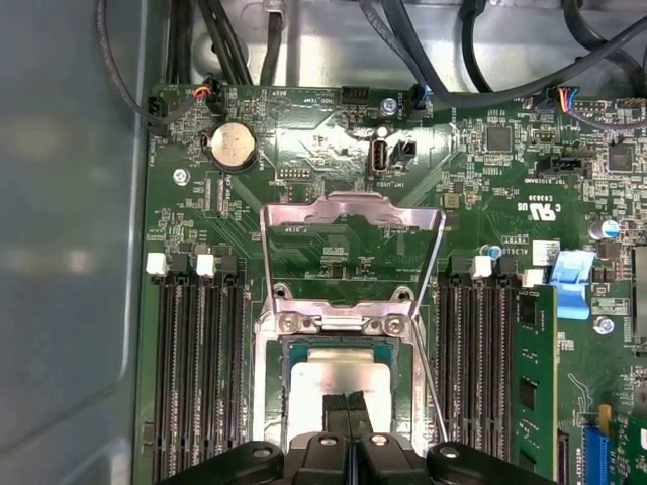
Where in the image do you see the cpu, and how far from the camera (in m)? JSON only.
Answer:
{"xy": [339, 376], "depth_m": 0.171}

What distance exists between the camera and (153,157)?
0.600 ft

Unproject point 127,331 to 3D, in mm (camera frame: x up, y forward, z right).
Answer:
(-37, 172, -83)

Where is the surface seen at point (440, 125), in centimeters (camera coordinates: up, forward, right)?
(5.6, 18.6, 5.5)

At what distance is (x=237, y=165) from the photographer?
177mm

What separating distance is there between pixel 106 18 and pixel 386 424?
196 mm

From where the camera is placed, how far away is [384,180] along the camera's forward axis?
184mm

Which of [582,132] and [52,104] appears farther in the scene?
[582,132]

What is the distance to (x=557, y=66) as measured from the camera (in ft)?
0.665

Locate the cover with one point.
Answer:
[349, 210]

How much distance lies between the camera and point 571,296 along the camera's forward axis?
0.179 m

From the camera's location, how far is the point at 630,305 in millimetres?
183

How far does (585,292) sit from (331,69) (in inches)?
6.38

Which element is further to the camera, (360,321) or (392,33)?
(360,321)

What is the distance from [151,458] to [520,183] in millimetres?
207

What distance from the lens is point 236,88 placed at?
186mm

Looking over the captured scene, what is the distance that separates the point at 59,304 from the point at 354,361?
0.112 metres

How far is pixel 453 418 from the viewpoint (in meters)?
0.176

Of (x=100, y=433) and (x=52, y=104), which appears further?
(x=100, y=433)
